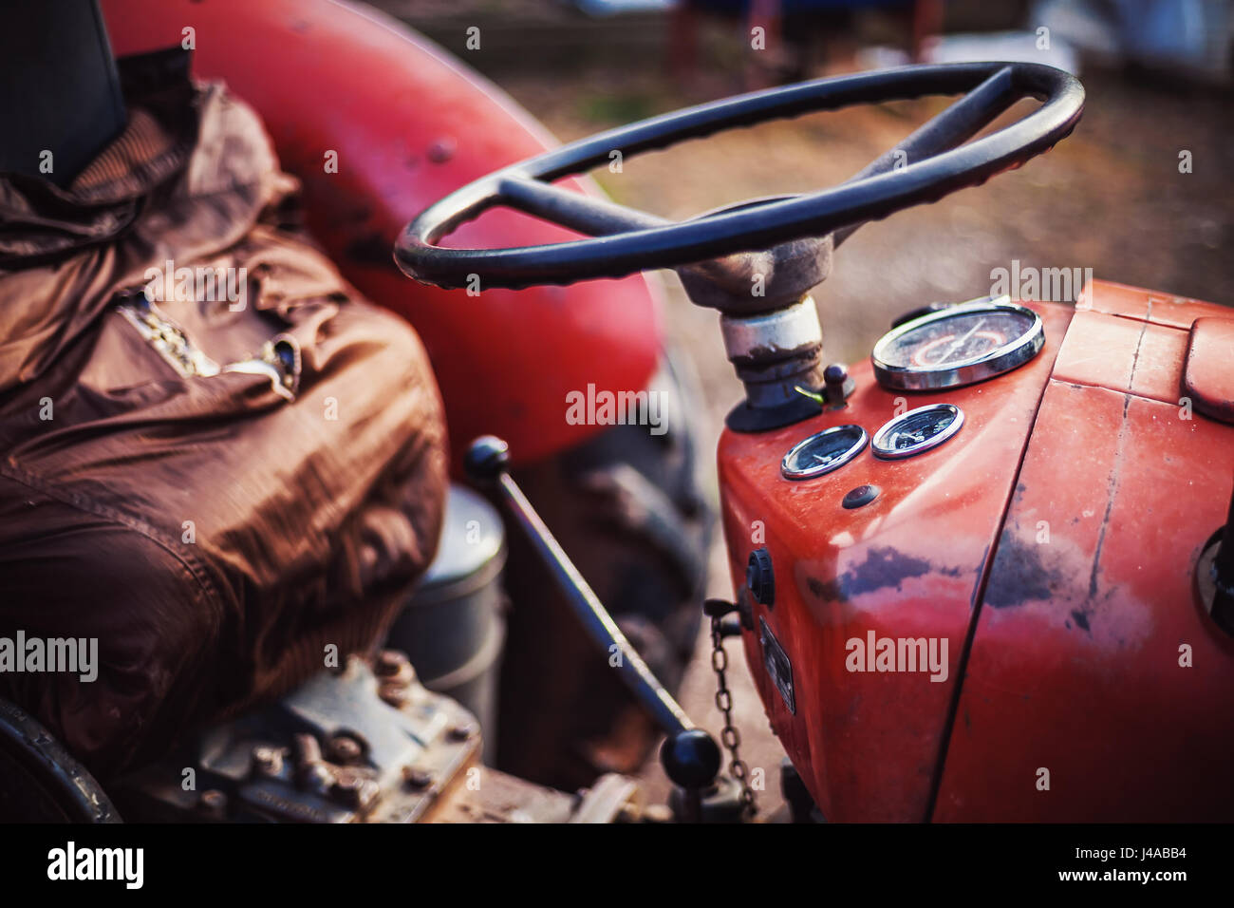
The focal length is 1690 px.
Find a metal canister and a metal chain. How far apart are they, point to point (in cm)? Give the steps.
Metal canister: pixel (461, 612), depth ≈ 146.1 cm
Metal chain: pixel (726, 711), depth ≈ 106.4 cm
Offset in the image plane ≈ 20.4 cm
Depth offset = 146.1 − 106.4 = 39.7 cm
Total distance = √(offset in the image plane² + depth offset²) = √(20.4² + 39.7²) = 44.6 cm
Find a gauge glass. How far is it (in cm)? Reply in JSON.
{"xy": [958, 346], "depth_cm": 98.7}
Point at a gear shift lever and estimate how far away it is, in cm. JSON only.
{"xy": [596, 620], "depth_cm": 109.3}
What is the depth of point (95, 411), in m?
1.06
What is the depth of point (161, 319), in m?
1.14
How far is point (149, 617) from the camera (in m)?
1.00
